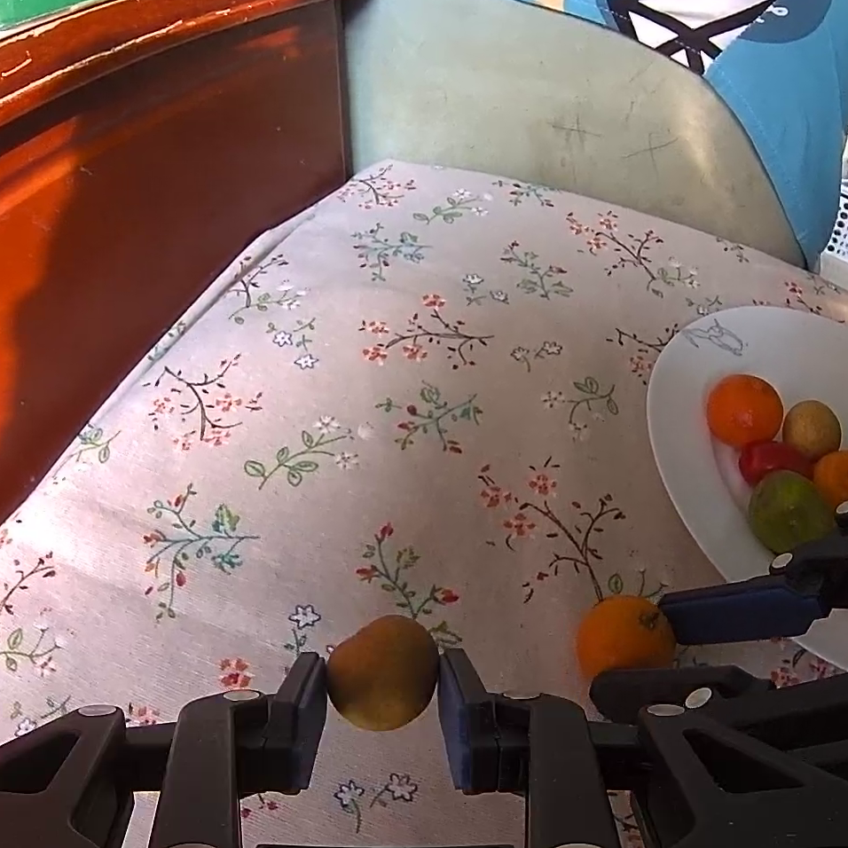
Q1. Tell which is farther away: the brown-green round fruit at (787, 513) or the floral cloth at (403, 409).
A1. the floral cloth

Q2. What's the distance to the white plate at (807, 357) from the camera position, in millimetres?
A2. about 276 mm

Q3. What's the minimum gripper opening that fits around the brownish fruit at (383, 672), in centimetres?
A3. about 2.6 cm

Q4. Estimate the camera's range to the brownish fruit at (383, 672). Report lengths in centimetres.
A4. about 14.1 cm

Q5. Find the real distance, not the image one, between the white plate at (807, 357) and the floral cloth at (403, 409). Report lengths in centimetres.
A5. about 20.5 cm

